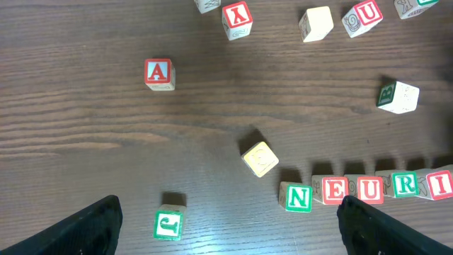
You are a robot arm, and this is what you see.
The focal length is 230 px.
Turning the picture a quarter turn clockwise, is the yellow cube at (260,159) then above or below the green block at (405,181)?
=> Above.
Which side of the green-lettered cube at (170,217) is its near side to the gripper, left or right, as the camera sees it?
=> Right.
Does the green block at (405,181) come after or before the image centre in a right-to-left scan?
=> Before.
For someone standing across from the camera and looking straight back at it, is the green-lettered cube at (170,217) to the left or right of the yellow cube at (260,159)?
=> Right.
